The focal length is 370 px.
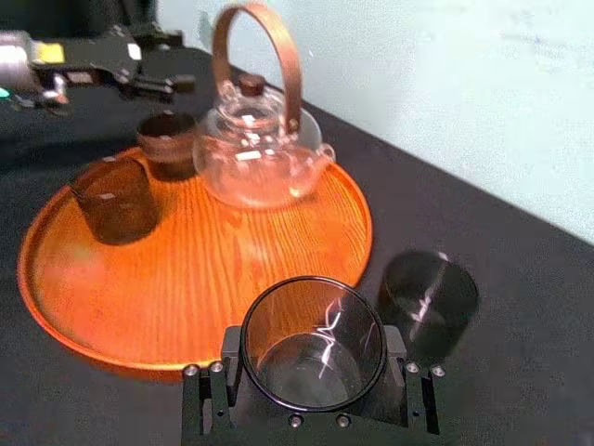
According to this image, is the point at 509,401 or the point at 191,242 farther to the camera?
the point at 191,242

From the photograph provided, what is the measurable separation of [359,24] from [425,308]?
382 millimetres

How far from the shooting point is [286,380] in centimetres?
19.3

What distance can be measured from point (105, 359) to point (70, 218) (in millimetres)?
200

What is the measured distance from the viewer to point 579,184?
1.172ft

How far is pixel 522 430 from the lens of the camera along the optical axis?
23.6cm

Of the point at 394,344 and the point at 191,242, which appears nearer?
the point at 394,344

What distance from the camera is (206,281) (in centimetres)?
32.5

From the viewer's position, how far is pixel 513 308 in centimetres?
30.7

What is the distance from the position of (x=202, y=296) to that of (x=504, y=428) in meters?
0.240

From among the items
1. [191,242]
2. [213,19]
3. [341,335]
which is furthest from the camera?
[213,19]

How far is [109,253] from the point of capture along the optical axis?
0.348 m

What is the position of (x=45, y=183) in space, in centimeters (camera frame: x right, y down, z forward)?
(-30.6, -5.5, 43.8)

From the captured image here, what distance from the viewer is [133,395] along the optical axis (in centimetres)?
25.1

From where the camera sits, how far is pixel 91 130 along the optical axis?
53.9 centimetres

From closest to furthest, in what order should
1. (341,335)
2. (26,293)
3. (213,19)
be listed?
(341,335), (26,293), (213,19)

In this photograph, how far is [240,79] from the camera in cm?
35.9

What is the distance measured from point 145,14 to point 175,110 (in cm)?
58.7

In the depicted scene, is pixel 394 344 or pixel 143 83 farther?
pixel 143 83

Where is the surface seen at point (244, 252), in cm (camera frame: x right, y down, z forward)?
(-5.2, 2.3, 35.2)

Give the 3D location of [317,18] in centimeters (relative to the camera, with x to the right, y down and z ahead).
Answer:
(2.8, -31.0, 53.4)

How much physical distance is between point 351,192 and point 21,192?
0.384 metres

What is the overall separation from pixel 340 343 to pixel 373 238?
0.183 meters
